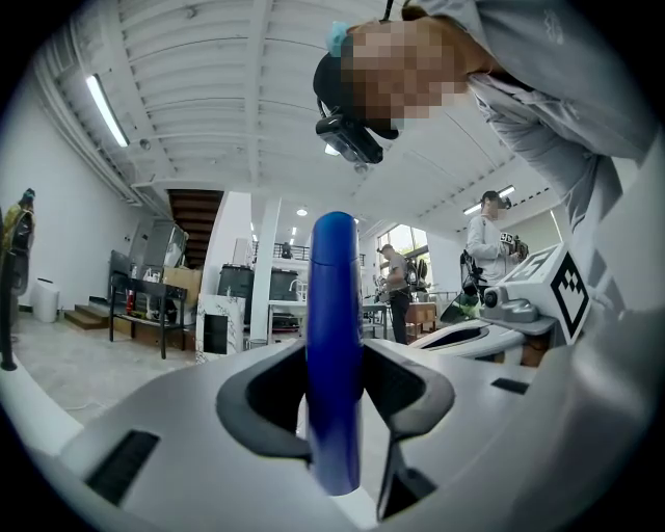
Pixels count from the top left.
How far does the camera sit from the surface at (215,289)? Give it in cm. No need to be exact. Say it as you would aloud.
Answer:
Two hundred twenty-one centimetres
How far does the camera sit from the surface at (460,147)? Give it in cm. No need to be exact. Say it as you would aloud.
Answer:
One hundred fifty-eight centimetres
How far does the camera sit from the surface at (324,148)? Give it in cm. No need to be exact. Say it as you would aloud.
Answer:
One hundred ninety-two centimetres
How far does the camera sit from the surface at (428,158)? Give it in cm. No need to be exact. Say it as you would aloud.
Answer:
One hundred ninety-one centimetres
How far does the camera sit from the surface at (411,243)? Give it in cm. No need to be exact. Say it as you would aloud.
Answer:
Five hundred eighty-eight centimetres
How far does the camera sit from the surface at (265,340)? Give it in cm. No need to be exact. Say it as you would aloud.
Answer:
One hundred eighty-two centimetres
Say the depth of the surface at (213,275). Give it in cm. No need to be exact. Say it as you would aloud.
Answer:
Two hundred thirteen centimetres
